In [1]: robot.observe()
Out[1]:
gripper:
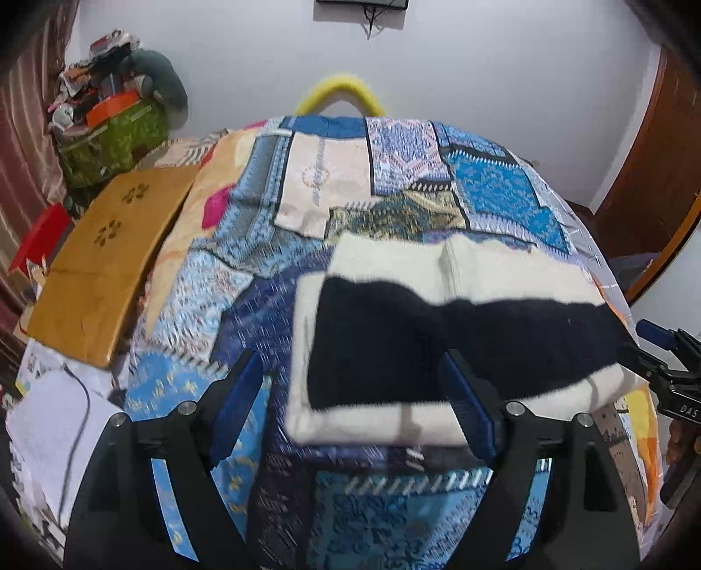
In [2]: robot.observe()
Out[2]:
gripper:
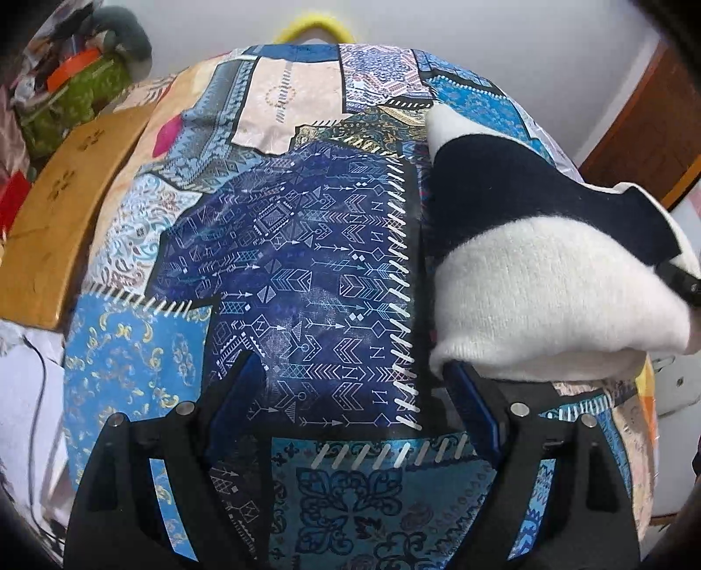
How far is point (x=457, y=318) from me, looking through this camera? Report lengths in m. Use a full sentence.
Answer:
In camera coordinates, point (x=457, y=318) has a depth of 0.12 metres.
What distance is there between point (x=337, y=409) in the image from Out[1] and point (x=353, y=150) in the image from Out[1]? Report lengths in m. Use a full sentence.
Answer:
The real-world distance between point (x=337, y=409) in the image from Out[1] and point (x=353, y=150) in the image from Out[1] is approximately 0.51 metres.
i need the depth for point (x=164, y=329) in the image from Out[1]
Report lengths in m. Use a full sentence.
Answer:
Along the camera's viewing axis, point (x=164, y=329) in the image from Out[1] is 0.23 metres out.
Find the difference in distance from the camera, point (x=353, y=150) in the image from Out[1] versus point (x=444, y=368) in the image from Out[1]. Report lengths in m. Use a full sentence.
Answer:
The extra depth of point (x=353, y=150) in the image from Out[1] over point (x=444, y=368) in the image from Out[1] is 0.42 metres.
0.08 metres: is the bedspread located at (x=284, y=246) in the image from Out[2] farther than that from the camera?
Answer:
Yes
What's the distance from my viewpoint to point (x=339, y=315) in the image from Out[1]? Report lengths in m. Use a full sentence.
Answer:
The distance from the camera to point (x=339, y=315) in the image from Out[1] is 0.20 metres.
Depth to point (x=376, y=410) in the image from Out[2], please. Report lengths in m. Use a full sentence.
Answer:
In camera coordinates, point (x=376, y=410) in the image from Out[2] has a depth of 0.13 metres.
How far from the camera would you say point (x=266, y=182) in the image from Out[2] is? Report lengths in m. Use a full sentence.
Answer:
The distance from the camera to point (x=266, y=182) in the image from Out[2] is 0.22 metres.
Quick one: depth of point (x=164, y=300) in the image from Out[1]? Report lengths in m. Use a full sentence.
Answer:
The camera sees point (x=164, y=300) in the image from Out[1] at a depth of 0.28 metres.
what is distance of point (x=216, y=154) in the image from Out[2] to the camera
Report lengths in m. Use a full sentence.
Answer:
Point (x=216, y=154) in the image from Out[2] is at a depth of 0.29 metres.
